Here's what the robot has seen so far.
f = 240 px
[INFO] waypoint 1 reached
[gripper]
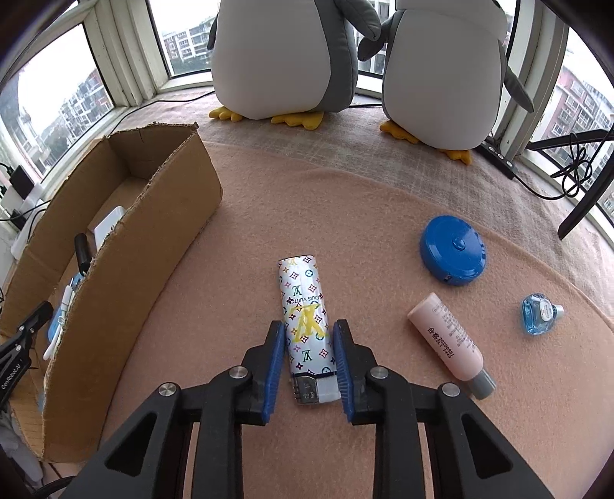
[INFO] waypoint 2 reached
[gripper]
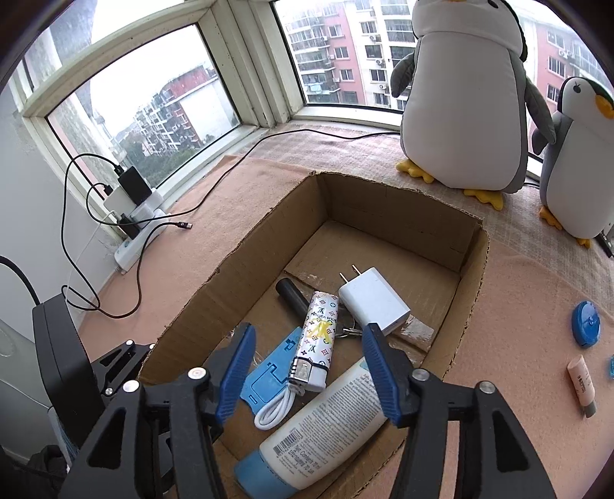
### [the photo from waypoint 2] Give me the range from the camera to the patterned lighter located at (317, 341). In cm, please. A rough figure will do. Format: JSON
{"result_cm": 16}

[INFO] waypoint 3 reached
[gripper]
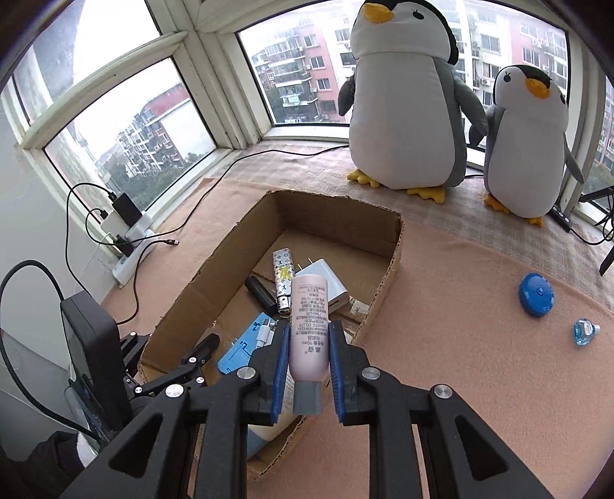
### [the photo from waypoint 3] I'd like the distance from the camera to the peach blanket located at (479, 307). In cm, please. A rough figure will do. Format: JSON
{"result_cm": 19}

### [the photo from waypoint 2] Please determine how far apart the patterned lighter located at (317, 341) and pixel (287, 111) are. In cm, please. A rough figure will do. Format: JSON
{"result_cm": 51}

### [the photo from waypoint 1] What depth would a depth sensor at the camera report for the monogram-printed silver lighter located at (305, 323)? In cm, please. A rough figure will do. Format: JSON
{"result_cm": 12}

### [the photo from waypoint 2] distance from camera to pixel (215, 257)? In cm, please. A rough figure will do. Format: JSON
{"result_cm": 28}

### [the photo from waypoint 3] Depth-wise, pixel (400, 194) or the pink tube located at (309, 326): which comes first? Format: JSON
{"result": "pink tube located at (309, 326)"}

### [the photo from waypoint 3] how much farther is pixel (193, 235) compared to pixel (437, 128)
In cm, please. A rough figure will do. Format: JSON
{"result_cm": 16}

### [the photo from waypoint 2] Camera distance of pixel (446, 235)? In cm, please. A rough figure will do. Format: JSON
{"result_cm": 17}

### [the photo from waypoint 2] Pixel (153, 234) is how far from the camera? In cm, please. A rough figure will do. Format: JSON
{"result_cm": 34}

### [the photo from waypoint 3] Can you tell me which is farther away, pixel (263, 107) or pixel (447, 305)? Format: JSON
{"result": "pixel (263, 107)"}

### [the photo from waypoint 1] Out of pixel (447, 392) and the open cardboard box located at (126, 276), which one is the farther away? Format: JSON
{"result": "open cardboard box located at (126, 276)"}

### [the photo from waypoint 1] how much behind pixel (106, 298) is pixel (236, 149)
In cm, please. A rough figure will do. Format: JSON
{"result_cm": 12}

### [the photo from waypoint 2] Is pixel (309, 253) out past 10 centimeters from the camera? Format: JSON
{"result": true}

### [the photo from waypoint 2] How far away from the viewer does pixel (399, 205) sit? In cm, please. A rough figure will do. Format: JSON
{"result_cm": 18}

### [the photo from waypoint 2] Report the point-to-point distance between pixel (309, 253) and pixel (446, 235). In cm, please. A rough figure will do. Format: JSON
{"result_cm": 13}

